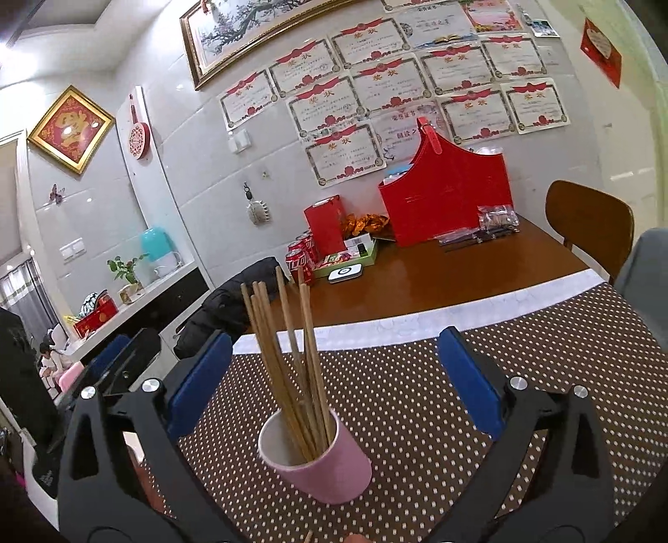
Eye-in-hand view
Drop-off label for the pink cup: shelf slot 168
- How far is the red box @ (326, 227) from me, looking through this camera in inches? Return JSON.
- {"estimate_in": 35.5}
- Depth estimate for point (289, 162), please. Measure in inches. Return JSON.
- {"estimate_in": 39.3}
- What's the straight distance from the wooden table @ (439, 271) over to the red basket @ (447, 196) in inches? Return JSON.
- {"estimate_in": 10.1}
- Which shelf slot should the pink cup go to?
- The pink cup should go to shelf slot 168.
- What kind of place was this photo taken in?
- It looks like a room in a home, with a table and many certificates on the wall.
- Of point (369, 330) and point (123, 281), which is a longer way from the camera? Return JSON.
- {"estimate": "point (123, 281)"}
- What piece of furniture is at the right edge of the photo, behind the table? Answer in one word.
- Chair
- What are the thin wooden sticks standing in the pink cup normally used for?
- Picking up food
